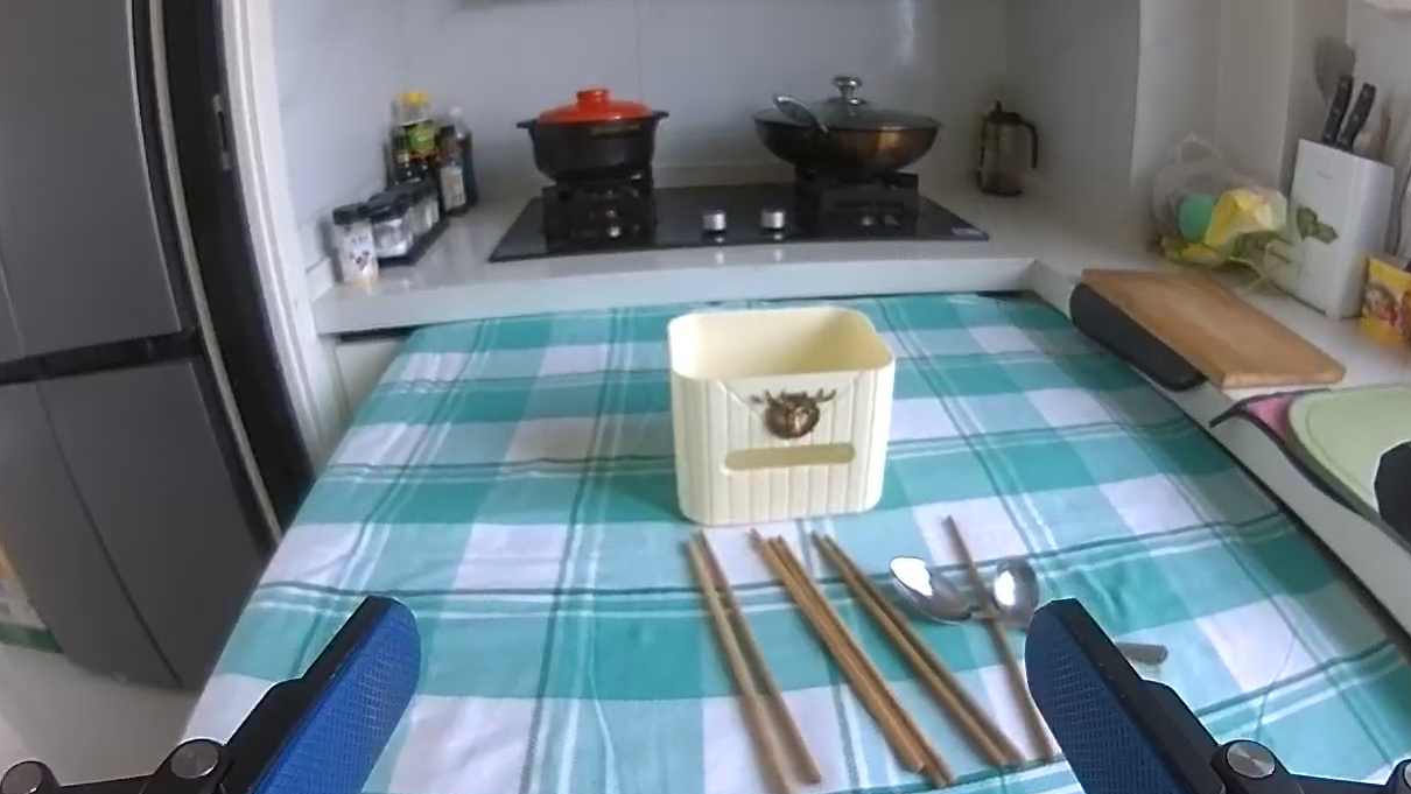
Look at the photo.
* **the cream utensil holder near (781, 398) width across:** 6 inches
